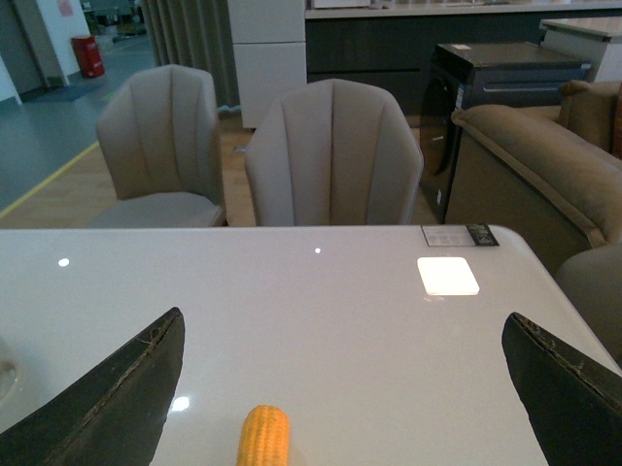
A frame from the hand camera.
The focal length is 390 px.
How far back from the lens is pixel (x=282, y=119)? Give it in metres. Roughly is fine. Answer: I'd say 1.02 m.
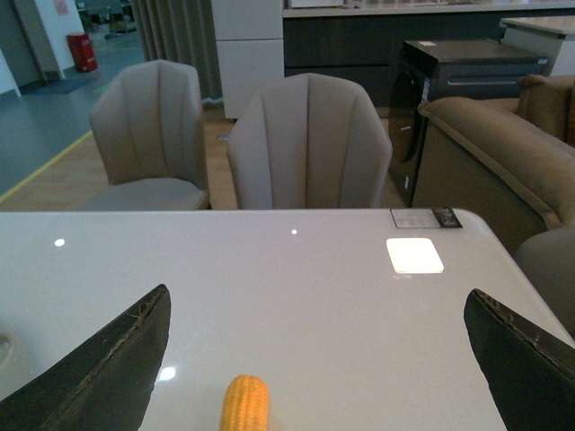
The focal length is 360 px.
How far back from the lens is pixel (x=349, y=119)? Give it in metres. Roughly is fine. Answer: I'd say 1.02 m.
